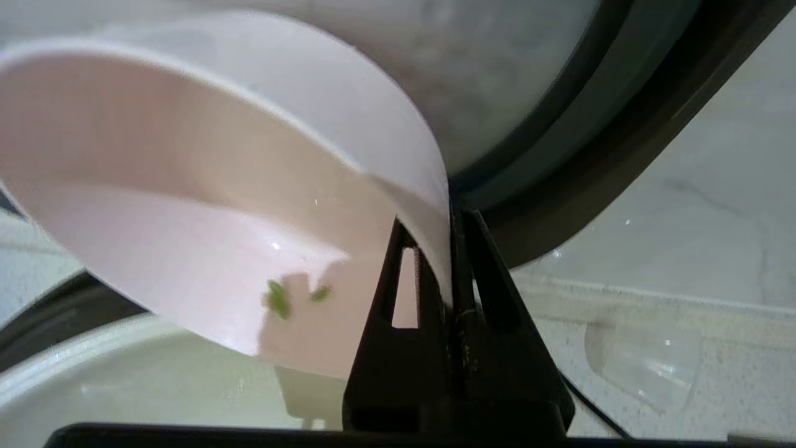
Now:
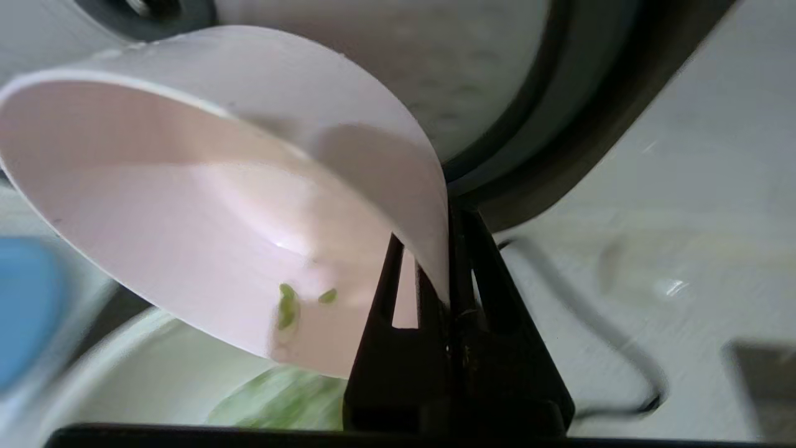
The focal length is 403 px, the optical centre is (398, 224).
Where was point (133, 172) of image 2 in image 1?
[48, 139]
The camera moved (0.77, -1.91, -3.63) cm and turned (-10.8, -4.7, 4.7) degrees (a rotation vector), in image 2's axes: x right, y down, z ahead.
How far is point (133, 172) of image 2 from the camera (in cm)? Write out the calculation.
In image 1: (48, 139)
Lens distortion: small
Without the rotation = (48, 139) rotated by (10.8, 4.7, -4.7) degrees = (78, 92)
Shift in y = 92 - 172 = -80 px
Pixels from centre = 92 - 224 = -132 px
Depth = (focal length * move down - pixels from centre * move ahead) / shift = (403 * (-1.91) - (-132) * (-3.63)) / (-80) = (-769.73 - 479.16) / (-80) = -1248.89 / (-80) = 15.6 cm
